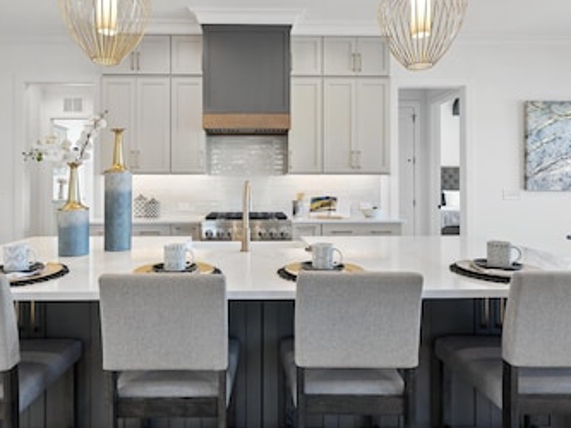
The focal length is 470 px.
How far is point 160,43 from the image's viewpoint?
170 inches

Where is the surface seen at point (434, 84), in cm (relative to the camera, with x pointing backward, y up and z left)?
(-494, 137, -154)

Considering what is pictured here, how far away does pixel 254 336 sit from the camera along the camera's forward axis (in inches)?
78.0

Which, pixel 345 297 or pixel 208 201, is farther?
pixel 208 201

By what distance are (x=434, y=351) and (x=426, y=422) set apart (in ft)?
1.10

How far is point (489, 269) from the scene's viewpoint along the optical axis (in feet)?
6.04

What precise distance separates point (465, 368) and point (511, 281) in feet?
1.44

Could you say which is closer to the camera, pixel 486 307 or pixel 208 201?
pixel 486 307

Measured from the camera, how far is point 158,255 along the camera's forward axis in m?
2.15

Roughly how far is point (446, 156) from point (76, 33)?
18.1 feet

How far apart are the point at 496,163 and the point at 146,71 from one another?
3.71 meters

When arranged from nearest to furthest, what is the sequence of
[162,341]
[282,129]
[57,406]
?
[162,341] < [57,406] < [282,129]

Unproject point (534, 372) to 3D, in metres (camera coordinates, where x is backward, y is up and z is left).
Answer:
(-1.69, -0.53, -0.83)

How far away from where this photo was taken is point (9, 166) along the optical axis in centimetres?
456

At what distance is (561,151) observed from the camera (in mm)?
5059

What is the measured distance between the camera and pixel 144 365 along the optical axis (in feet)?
4.69

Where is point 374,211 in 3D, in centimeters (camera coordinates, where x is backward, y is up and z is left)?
(-480, 4, -88)

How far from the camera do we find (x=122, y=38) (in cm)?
209

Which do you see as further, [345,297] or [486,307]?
[486,307]

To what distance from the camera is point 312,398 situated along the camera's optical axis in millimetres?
1537

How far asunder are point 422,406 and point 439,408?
0.24 ft

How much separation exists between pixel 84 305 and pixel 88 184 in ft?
12.2

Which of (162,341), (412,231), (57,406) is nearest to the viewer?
(162,341)
